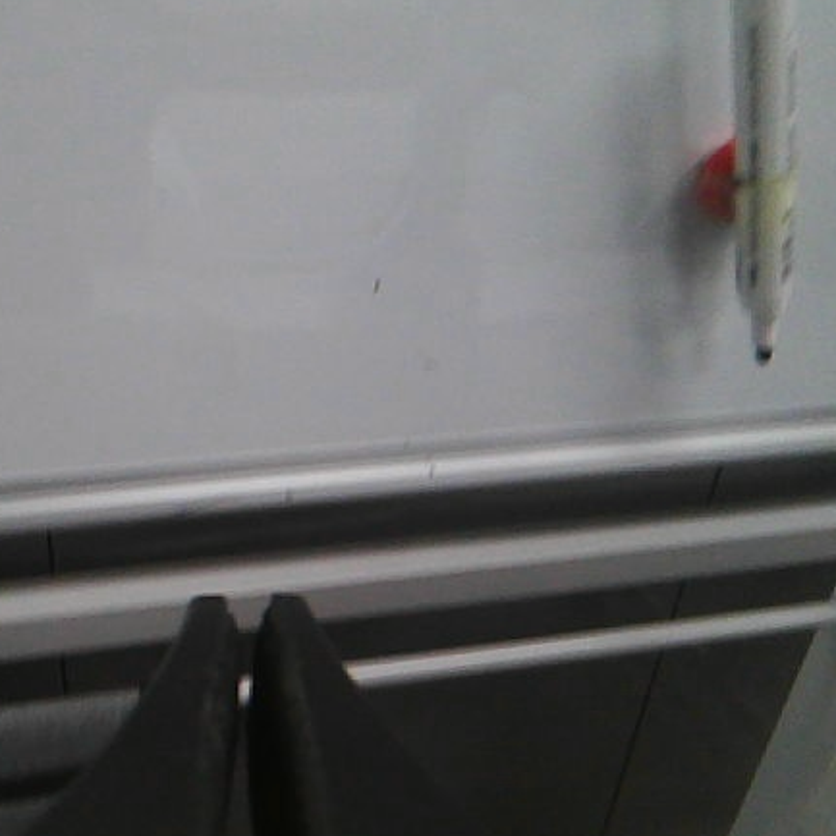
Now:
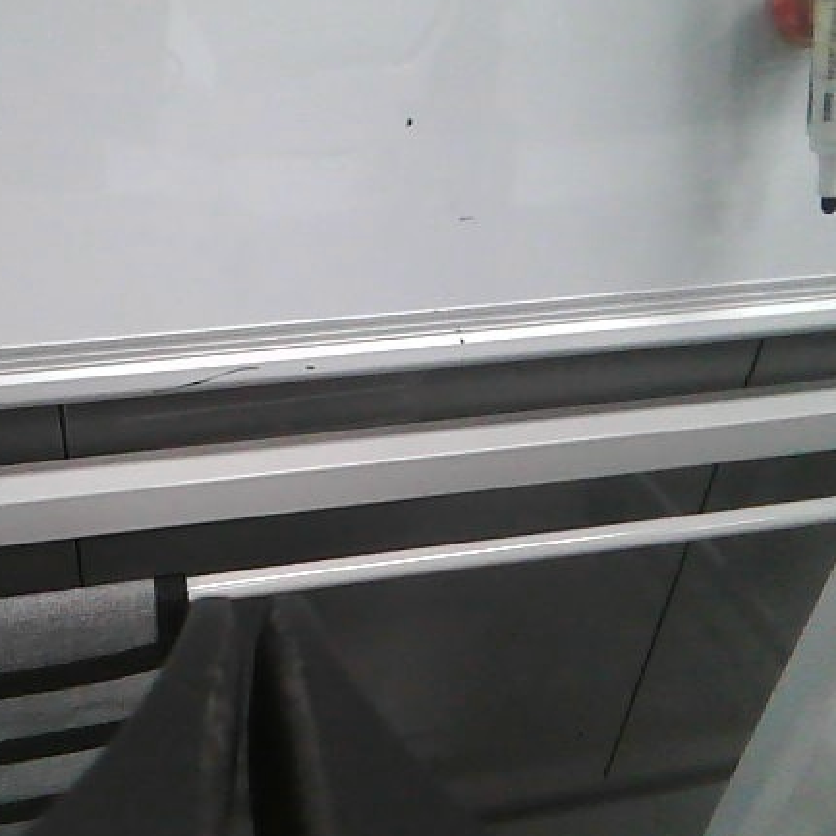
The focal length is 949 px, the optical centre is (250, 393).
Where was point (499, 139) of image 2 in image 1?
[462, 292]
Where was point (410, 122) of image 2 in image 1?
[379, 282]
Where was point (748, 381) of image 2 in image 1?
[709, 503]
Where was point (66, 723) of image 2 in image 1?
hidden
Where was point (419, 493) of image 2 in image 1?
[393, 611]
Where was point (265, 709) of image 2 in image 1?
on the gripper
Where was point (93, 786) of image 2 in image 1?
on the gripper
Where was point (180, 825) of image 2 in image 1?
on the gripper
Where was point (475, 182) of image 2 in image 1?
[441, 329]
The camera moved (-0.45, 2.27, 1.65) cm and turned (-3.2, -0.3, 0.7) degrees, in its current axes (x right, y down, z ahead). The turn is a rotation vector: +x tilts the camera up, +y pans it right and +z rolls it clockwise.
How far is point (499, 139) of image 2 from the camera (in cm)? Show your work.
In image 1: (462, 292)
Lens distortion: small
Without the rotation = (462, 292) rotated by (3.2, 0.3, -0.7) degrees = (467, 235)
Parallax in y = 235 − 139 = 96 px
Pixels from centre = 235 − 393 = -158 px
Depth = (focal length × move down − pixels from centre × move ahead) ÷ parallax = (949 × 2.27 − (-158) × 1.65) ÷ 96 = (2154.23 − (-260.7)) ÷ 96 = 2414.93 ÷ 96 = 25.2 cm
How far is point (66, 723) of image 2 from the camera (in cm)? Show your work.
In image 1: hidden, so can't triangulate
Estimated depth ≈ 34.5 cm
